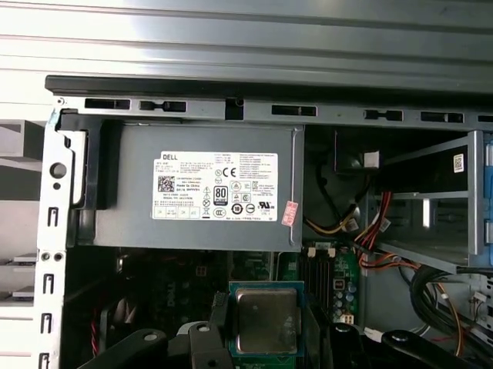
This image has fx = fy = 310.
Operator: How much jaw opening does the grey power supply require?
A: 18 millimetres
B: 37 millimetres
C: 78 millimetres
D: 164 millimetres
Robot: C
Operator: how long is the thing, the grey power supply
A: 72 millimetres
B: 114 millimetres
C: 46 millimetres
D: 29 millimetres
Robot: B
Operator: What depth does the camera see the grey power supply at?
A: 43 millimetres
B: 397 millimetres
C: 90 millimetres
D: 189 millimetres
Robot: D
